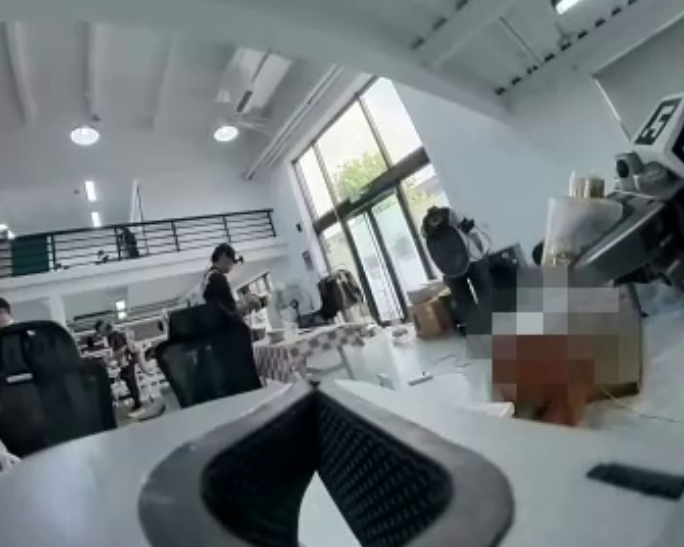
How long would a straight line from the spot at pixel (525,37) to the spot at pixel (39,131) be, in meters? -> ~8.20 m
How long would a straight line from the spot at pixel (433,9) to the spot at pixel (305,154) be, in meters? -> ~5.22 m
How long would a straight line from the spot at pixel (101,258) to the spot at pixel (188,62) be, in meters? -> ~4.28 m
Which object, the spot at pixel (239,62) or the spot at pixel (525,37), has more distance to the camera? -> The spot at pixel (239,62)
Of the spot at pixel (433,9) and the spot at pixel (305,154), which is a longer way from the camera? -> The spot at pixel (305,154)
